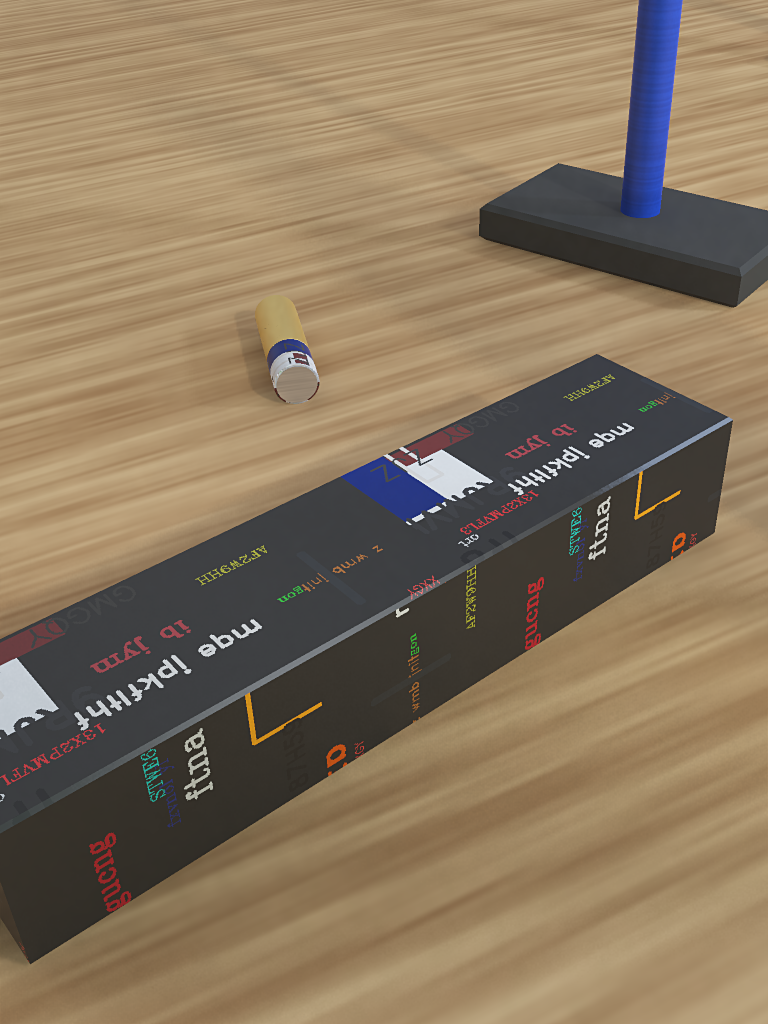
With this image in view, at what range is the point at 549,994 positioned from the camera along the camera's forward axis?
208 millimetres

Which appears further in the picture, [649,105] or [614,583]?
[649,105]

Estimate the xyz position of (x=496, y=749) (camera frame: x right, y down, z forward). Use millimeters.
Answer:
(24, 51, 254)

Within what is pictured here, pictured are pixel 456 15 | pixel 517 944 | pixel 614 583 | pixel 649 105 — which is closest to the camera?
pixel 517 944

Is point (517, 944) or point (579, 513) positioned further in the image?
point (579, 513)

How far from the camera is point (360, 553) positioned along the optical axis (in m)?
0.251

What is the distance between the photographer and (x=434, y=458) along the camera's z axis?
28.0 cm

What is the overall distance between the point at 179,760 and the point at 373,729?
0.163ft

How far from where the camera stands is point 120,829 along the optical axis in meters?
0.214

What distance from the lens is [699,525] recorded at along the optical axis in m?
0.304

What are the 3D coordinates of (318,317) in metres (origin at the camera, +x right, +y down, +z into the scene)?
(-0.023, -0.069, 0.420)

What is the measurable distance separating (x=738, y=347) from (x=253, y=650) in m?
0.231

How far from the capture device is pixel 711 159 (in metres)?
0.531

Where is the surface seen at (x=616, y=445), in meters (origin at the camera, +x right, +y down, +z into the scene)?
(0.055, -0.016, 0.281)

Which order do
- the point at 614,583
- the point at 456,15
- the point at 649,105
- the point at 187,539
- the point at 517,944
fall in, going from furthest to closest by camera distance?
the point at 456,15 > the point at 649,105 > the point at 187,539 > the point at 614,583 > the point at 517,944

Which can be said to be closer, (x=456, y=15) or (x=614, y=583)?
(x=614, y=583)

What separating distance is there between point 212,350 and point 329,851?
8.40 inches

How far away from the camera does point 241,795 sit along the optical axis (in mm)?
233

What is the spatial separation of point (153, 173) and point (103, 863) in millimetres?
396

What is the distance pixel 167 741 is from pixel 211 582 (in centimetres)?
4.3

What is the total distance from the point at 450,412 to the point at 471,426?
0.075 metres

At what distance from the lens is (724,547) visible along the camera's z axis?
0.307 metres

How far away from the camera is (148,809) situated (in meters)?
0.217
